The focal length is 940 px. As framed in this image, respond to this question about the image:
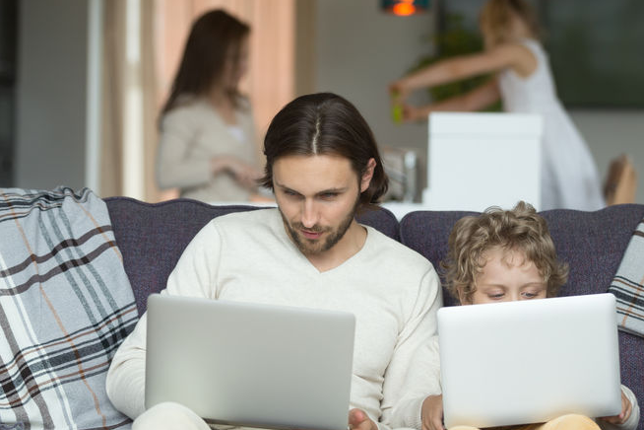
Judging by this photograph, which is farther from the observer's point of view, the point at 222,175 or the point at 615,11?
the point at 615,11

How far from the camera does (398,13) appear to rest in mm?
4462

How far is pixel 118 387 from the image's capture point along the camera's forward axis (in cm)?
172

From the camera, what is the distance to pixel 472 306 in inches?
57.4

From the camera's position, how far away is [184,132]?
326 centimetres

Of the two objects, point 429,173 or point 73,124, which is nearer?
point 429,173

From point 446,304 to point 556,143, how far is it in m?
1.61

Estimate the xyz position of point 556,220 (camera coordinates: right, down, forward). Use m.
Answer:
(0.52, 0.01, 2.09)

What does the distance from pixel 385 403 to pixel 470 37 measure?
3916mm

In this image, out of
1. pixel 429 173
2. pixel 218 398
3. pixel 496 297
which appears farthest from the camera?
pixel 429 173

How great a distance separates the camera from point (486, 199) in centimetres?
288

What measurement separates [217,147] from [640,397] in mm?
1857

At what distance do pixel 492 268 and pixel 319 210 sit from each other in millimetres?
349

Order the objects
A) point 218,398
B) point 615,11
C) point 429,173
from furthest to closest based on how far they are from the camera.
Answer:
point 615,11
point 429,173
point 218,398

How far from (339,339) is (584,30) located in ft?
15.0

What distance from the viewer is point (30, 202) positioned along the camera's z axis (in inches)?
80.4

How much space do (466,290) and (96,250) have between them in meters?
0.77

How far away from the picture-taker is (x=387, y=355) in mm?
1779

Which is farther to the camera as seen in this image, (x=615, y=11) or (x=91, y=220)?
(x=615, y=11)

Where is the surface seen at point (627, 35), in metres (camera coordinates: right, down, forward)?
(1.80, -1.05, 5.49)

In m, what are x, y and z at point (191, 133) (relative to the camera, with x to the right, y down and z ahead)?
(-0.45, -0.28, 3.27)

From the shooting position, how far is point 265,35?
5845 mm

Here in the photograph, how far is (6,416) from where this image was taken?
1768 millimetres
